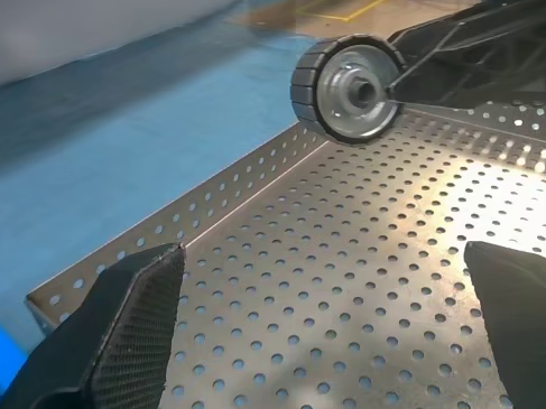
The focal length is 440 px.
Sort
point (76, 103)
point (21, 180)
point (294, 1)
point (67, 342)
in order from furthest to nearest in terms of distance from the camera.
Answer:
point (294, 1) > point (76, 103) > point (21, 180) > point (67, 342)

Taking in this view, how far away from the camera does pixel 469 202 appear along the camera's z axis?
33.0cm

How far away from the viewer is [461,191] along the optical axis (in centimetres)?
34.1

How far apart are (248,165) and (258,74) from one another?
27.1cm

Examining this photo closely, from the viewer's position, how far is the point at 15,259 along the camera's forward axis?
0.318m

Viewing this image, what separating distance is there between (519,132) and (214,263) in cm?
30.7

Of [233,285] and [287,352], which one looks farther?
[233,285]

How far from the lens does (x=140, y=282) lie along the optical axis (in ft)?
0.262

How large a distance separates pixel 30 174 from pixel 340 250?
0.302 meters

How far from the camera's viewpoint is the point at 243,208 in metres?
0.343

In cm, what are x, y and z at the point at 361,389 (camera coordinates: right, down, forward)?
(4.4, 9.2, 21.4)

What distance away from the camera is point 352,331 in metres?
0.244

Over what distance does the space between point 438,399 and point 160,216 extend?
19.9 cm

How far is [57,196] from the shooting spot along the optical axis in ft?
1.243

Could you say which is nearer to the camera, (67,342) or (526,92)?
(67,342)

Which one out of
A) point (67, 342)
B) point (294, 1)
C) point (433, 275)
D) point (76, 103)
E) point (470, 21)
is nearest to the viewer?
point (67, 342)

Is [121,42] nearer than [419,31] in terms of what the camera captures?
No

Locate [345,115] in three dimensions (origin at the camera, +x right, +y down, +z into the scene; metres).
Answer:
(0.032, -0.039, 0.194)

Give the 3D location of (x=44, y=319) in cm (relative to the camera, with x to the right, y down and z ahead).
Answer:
(-12.1, 6.1, 23.0)

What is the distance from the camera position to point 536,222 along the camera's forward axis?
30.6 centimetres

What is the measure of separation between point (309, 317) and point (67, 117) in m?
0.398

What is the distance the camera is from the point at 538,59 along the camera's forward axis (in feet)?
0.555

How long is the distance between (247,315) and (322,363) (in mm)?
54
